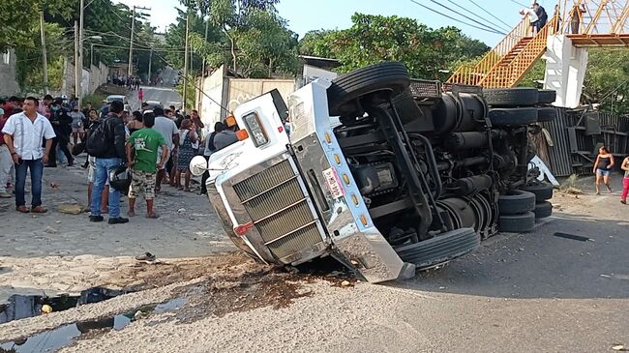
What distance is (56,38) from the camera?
4303 cm

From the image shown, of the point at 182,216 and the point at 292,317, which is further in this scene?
the point at 182,216

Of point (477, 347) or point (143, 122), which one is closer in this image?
point (477, 347)

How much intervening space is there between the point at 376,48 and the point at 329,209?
22.6 m

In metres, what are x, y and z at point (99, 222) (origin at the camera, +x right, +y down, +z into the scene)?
(-2.86, 0.62, 8.76)

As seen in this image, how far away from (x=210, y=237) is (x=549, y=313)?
434 cm

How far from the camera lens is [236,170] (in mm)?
5824

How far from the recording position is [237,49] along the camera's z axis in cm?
3058

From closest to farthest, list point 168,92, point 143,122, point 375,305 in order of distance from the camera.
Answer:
point 375,305, point 143,122, point 168,92

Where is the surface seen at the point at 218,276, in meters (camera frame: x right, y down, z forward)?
(-0.93, 0.96, 6.37)

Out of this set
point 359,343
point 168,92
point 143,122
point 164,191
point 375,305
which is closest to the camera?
point 359,343

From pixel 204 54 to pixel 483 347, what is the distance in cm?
2941

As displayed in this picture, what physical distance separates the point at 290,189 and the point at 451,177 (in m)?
3.13

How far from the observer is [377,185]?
611cm

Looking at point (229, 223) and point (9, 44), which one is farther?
point (9, 44)

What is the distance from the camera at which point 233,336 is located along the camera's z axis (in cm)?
473

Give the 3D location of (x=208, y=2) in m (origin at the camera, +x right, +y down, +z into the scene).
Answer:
(-5.17, -8.51, 32.16)

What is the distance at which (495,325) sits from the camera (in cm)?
529

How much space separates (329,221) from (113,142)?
4368mm

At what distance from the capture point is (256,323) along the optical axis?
5.01 m

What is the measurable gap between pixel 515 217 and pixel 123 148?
550 cm

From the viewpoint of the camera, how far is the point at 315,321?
514 centimetres

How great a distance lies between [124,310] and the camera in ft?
17.3
